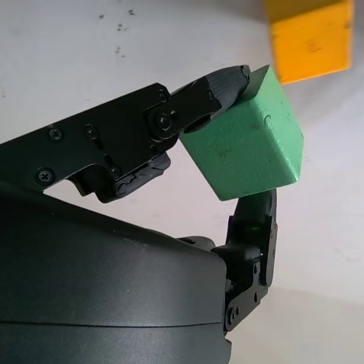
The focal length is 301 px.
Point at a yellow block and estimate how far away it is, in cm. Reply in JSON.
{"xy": [311, 40], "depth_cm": 19.0}
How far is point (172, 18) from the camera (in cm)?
27.9
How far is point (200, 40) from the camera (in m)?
0.291
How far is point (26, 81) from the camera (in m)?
0.350
